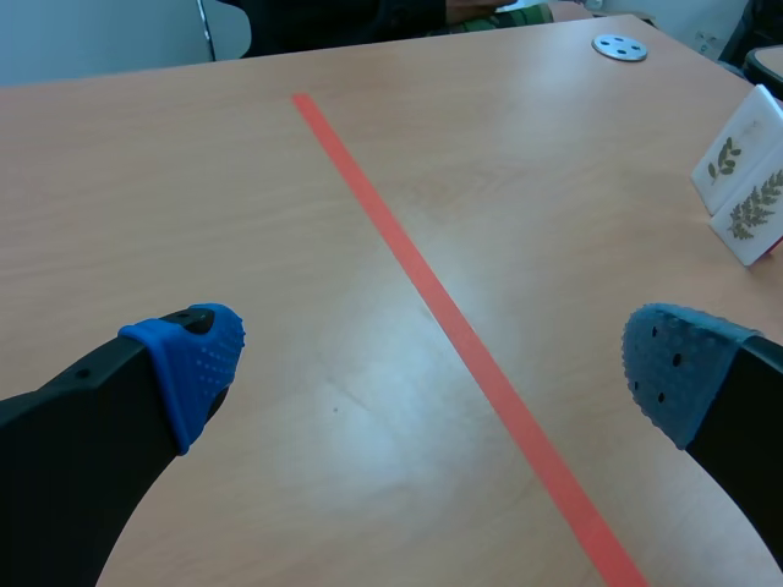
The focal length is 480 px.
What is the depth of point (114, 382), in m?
0.07
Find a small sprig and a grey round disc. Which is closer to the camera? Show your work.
Small sprig: at (731, 157), depth ≈ 40.5 cm
Grey round disc: at (618, 45), depth ≈ 59.4 cm
Comparison: 40.5 < 59.4
Closer: small sprig
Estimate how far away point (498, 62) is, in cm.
54.5
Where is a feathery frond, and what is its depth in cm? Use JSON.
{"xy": [756, 212], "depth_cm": 37.6}
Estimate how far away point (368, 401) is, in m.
0.28
